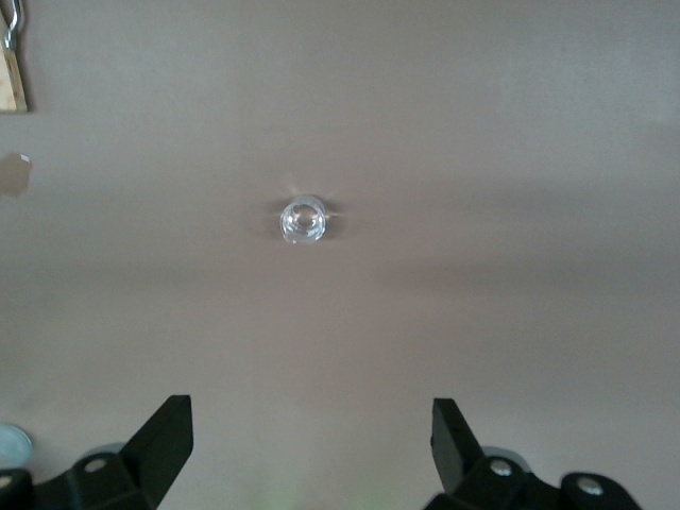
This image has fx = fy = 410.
[INFO] nearer to lens (the spot at [43, 190] / the spot at [664, 403]): spot at [43, 190]
[INFO] the spot at [115, 338] depth (from camera) (mm): 562
[INFO] distance from camera to the spot at [573, 233] (mm): 511
[INFO] line length the spot at [342, 230] to the spot at [312, 491] (mm): 433
